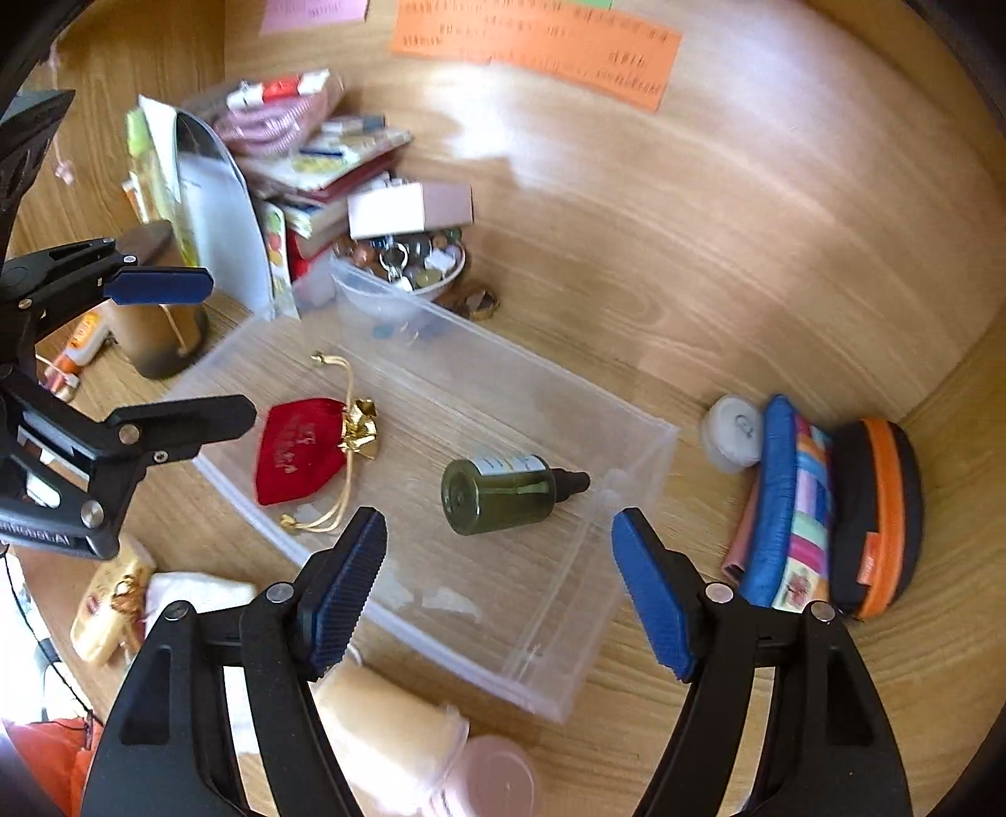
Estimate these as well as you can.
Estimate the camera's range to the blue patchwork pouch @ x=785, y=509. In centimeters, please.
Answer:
20.5 centimeters
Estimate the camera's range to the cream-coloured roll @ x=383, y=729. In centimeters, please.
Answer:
11.4 centimeters
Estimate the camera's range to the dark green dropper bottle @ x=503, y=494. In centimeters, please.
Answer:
19.2 centimeters
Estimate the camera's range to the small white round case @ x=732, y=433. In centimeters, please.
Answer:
27.8 centimeters
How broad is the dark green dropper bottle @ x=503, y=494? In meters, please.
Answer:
0.037 meters
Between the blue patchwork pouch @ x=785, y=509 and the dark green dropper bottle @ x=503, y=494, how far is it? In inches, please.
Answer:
7.7 inches
